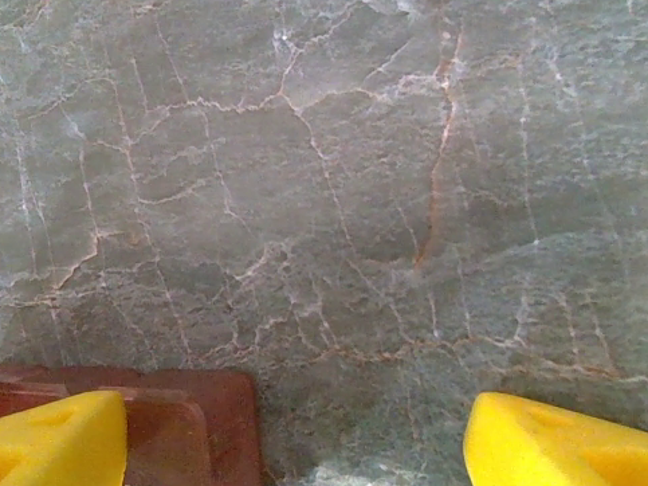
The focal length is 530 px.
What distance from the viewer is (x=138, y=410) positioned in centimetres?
9.4

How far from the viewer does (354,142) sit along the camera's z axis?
10.0cm

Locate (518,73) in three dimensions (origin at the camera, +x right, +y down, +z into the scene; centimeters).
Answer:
(3.3, -2.9, 8.9)

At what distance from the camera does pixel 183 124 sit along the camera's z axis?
11.3cm

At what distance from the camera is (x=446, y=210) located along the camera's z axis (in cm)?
9.5

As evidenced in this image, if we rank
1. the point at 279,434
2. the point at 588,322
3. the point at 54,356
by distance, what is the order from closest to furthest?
the point at 588,322 → the point at 279,434 → the point at 54,356

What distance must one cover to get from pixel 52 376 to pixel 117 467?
3.6cm

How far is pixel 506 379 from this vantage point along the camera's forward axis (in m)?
0.093

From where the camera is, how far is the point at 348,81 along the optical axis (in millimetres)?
100

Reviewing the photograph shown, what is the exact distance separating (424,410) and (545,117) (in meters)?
0.056

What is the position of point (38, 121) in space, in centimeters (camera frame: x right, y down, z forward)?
(-7.3, -3.1, 12.8)

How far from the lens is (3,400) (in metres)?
0.106

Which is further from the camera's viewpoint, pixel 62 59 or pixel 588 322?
pixel 62 59

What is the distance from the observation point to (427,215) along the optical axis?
3.79 inches

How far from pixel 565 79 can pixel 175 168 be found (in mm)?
79

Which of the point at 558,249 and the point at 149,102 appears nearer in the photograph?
the point at 558,249

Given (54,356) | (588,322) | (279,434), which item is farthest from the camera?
(54,356)

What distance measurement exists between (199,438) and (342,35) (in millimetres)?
79

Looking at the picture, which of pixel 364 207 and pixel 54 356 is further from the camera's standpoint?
pixel 54 356

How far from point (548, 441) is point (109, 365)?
0.097 m

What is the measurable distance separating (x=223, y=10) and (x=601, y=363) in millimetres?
98

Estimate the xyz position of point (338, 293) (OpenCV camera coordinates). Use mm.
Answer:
(3, 10, 103)

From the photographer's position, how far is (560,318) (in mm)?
90
